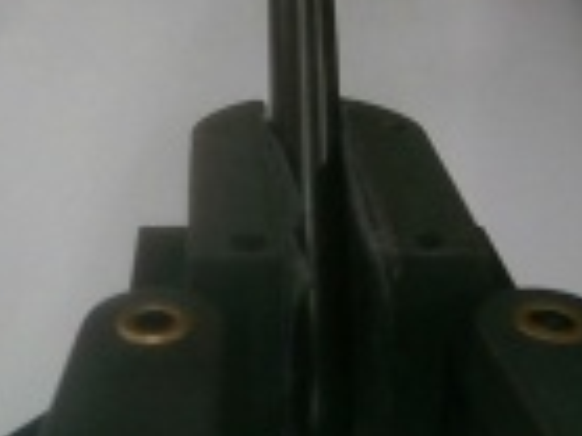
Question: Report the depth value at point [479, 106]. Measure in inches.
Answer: Roughly 11.9 inches from the viewpoint.

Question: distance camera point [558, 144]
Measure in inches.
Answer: It's about 11.7 inches away.

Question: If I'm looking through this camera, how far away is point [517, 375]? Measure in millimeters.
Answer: Somewhere near 66 millimeters.

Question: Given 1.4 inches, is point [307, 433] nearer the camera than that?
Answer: nope

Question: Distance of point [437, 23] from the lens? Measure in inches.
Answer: It's roughly 13.0 inches from the lens.

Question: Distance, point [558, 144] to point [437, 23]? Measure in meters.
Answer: It's about 0.066 meters.

